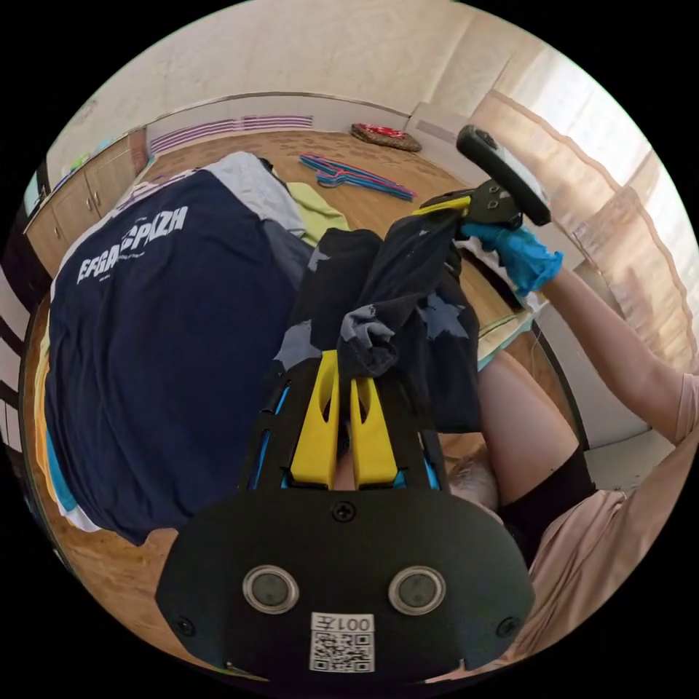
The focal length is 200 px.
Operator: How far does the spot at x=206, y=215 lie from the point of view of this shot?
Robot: It's 8.9 inches away.
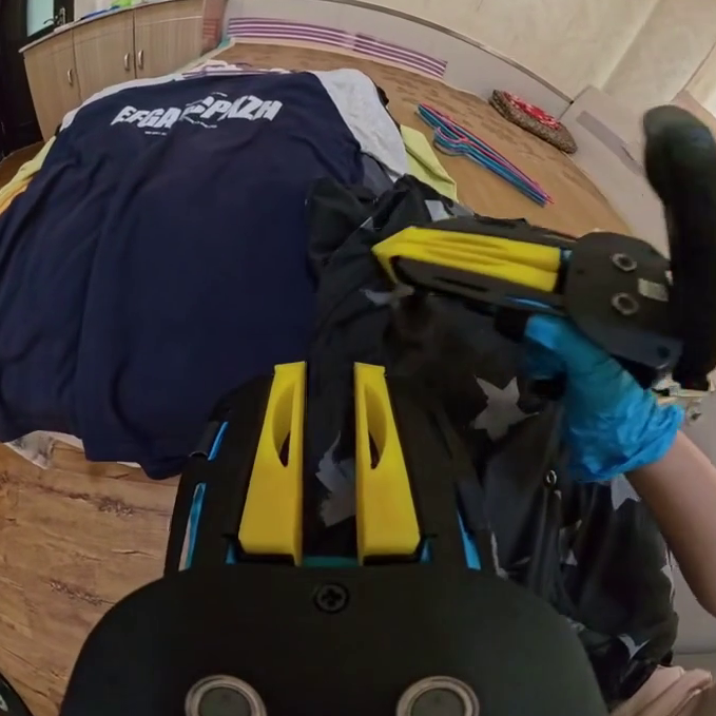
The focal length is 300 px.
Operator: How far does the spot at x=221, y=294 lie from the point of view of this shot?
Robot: It's 8.6 inches away.
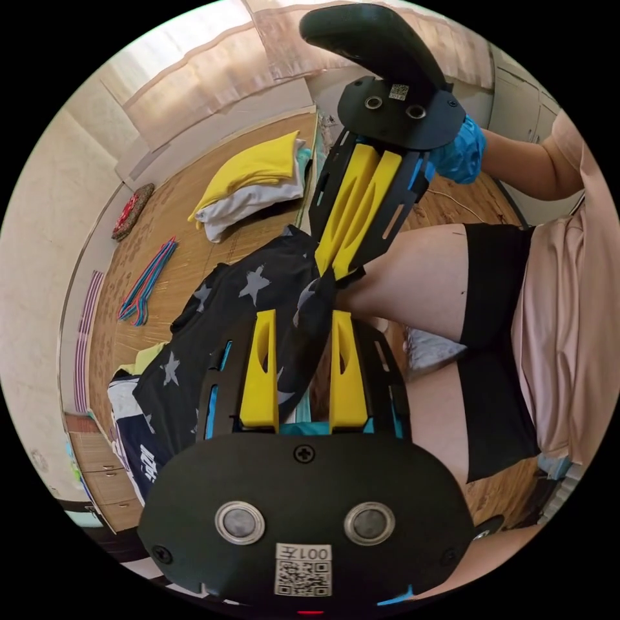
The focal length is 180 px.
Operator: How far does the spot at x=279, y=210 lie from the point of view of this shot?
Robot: It's 16.5 inches away.
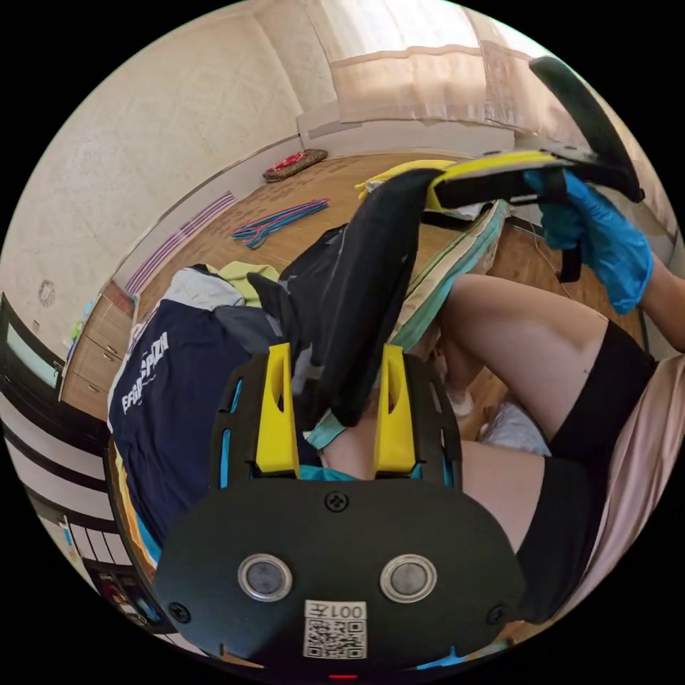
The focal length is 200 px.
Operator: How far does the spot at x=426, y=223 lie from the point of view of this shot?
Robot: It's 16.7 inches away.
